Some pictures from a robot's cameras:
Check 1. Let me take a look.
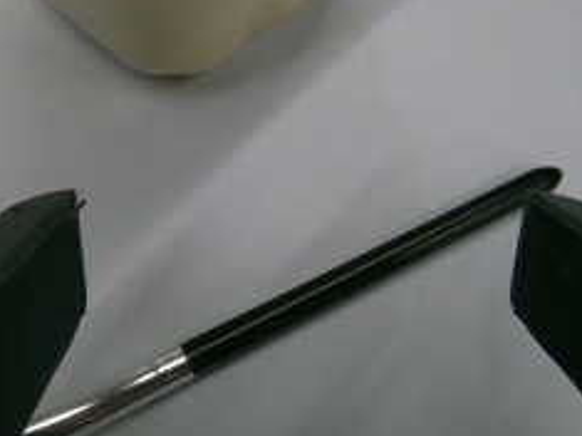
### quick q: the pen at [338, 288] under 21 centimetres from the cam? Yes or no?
Yes

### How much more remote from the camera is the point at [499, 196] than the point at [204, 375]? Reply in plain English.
Along the optical axis, the point at [499, 196] is offset behind the point at [204, 375] by 2.2 centimetres.

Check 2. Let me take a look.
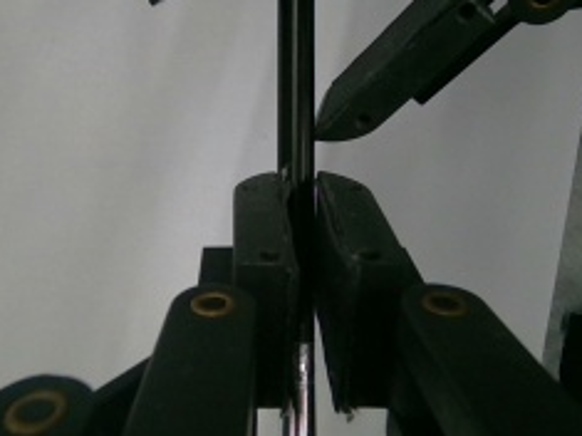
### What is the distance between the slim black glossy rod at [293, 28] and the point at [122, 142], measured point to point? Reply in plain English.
The real-world distance between the slim black glossy rod at [293, 28] and the point at [122, 142] is approximately 11.3 centimetres.

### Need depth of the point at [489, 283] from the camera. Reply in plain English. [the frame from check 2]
The camera is separated from the point at [489, 283] by 19.3 centimetres.

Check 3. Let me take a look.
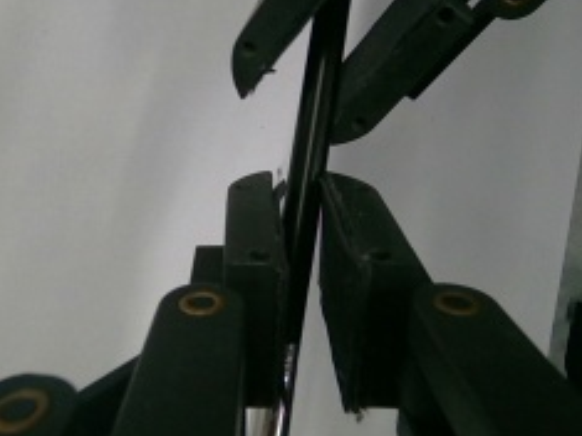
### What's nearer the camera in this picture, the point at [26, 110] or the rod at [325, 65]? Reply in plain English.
Measured from the camera, the closer of the point at [26, 110] and the rod at [325, 65] is the rod at [325, 65].

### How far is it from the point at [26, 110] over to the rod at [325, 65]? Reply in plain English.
The point at [26, 110] and the rod at [325, 65] sit about 12.9 centimetres from each other.

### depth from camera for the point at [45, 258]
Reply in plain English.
The camera is separated from the point at [45, 258] by 17.1 centimetres.

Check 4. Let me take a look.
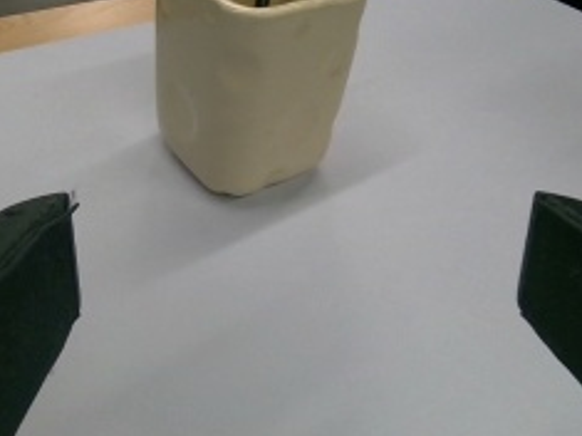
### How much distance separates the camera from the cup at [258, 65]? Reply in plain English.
From the lens, the cup at [258, 65] is about 22.3 centimetres away.

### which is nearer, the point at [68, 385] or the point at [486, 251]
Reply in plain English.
Checking the point at [68, 385] against the point at [486, 251], the one with less depth is the point at [68, 385].

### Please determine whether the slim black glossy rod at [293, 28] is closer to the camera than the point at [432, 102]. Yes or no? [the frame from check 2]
Yes

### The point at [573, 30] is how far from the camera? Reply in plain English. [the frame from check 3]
The point at [573, 30] has a depth from the camera of 20.5 centimetres.

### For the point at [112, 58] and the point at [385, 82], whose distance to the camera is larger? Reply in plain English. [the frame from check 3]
From the camera's viewpoint, the farther of the point at [112, 58] and the point at [385, 82] is the point at [112, 58].

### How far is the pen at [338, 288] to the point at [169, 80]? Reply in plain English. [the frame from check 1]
Going straight from the pen at [338, 288] to the point at [169, 80] covers 7.3 centimetres.

